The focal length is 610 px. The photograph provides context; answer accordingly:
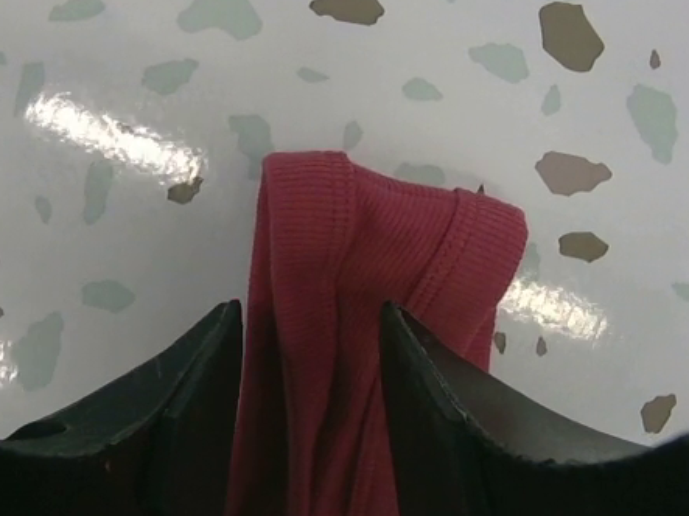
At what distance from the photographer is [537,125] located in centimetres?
17.1

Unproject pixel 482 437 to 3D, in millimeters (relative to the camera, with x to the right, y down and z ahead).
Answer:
(16, 20, 70)

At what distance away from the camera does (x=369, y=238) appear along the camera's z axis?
14.8 cm

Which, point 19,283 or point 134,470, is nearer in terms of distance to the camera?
point 134,470

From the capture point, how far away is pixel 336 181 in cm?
14.3

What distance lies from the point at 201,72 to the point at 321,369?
0.280ft

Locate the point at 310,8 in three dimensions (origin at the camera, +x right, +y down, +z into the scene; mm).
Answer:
(-9, -68, 164)

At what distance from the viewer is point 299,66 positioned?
0.165 metres

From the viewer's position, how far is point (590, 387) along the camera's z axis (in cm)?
17.6

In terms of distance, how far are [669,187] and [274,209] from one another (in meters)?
0.113

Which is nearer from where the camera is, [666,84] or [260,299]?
[260,299]

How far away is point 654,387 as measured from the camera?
0.177 meters

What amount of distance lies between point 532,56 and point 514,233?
0.055 meters

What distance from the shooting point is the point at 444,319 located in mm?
154

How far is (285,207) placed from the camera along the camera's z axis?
140 millimetres

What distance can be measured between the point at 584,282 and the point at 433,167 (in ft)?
0.175

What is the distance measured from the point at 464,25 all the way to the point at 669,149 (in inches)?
2.66

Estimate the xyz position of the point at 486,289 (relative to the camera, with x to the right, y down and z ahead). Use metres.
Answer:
(0.034, 0.008, 0.152)

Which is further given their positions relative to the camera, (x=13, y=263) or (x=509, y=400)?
(x=13, y=263)

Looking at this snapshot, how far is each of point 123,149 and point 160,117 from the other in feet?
0.044

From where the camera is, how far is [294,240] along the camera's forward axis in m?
0.141

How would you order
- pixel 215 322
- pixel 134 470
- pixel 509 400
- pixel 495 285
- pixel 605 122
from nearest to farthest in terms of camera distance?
pixel 134 470, pixel 509 400, pixel 215 322, pixel 495 285, pixel 605 122

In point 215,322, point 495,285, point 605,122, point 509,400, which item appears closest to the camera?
point 509,400
